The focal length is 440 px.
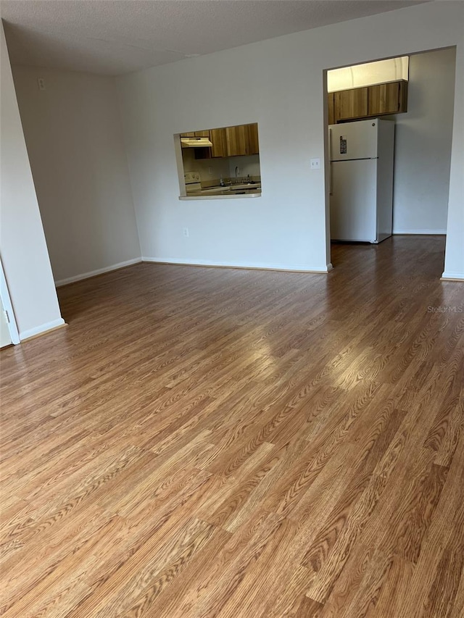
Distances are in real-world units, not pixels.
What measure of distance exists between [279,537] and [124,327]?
2602 millimetres

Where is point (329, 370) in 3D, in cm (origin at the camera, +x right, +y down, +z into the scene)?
(61, 38, 271)

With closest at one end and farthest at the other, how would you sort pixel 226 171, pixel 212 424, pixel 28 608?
pixel 28 608 < pixel 212 424 < pixel 226 171

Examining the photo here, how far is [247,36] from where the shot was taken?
4395 mm

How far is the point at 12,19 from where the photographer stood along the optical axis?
3455 mm

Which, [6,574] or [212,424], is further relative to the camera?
[212,424]

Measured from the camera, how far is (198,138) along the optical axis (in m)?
7.34

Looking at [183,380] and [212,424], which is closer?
[212,424]

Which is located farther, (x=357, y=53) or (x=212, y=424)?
(x=357, y=53)

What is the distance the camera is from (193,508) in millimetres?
1695

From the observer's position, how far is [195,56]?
5027 mm

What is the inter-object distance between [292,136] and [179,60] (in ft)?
5.59

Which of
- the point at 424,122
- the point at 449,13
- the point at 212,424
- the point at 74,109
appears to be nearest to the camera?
the point at 212,424

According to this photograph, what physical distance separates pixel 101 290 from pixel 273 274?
6.72 ft

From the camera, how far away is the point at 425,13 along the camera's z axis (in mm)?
3756

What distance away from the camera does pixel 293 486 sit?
1767 millimetres

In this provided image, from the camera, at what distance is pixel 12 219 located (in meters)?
3.47

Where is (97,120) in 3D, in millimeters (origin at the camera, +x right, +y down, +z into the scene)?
(-1769, -2479, 5730)

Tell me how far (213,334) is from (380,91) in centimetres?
486

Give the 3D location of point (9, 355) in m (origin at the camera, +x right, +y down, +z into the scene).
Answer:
(-1.73, 0.36, 3.39)

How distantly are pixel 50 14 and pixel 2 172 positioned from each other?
1.31 metres

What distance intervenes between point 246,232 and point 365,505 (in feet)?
13.7

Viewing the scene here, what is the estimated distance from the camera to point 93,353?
3295mm
